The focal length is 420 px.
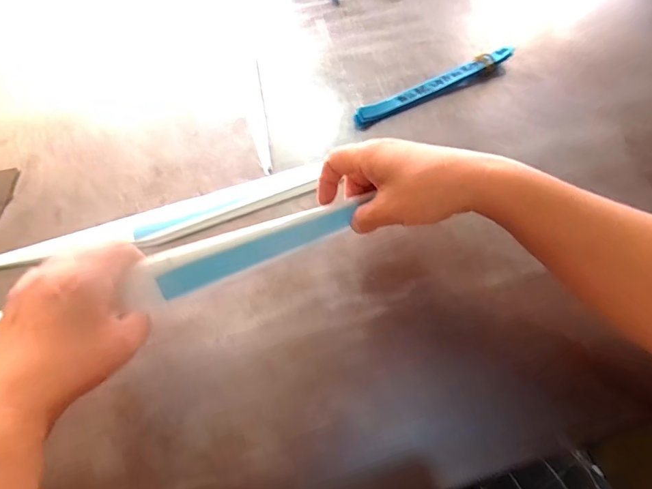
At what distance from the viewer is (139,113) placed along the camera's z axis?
1.774 feet

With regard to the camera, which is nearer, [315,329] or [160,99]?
[315,329]

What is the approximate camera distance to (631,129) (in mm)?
449

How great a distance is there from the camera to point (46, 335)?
0.264m

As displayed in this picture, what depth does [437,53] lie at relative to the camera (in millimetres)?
556

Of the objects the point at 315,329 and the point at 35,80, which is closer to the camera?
the point at 315,329

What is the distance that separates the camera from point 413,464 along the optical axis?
1.017ft

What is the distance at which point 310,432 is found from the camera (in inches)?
12.27

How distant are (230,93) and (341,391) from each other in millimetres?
397

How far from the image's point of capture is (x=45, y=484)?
306mm

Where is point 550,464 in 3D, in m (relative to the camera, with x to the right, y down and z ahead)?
(0.239, 0.234, 0.414)

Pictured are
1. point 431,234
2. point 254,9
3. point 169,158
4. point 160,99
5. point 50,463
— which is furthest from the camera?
point 254,9

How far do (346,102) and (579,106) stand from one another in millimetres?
274

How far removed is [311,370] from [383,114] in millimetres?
306

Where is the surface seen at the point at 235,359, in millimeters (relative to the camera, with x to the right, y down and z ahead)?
(-73, 96, 345)

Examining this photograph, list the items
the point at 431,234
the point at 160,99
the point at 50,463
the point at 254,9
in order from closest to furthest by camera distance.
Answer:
the point at 50,463 → the point at 431,234 → the point at 160,99 → the point at 254,9

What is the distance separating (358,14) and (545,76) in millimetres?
277

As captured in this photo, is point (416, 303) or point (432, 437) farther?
point (416, 303)

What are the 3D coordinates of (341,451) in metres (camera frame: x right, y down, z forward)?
(0.012, 0.158, 0.309)

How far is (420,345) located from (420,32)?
44.3 cm

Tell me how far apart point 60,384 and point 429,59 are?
0.527 m

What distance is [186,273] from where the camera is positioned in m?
0.336

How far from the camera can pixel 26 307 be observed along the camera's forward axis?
27.0cm
